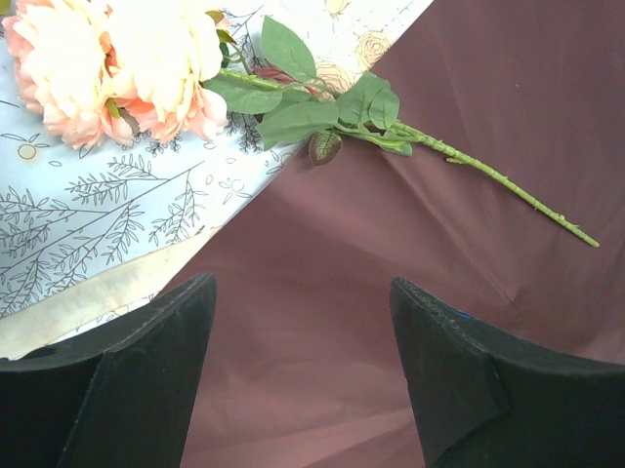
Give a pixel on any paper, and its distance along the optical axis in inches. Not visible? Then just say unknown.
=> (366, 253), 11 in
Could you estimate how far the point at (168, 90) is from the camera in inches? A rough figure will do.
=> 6
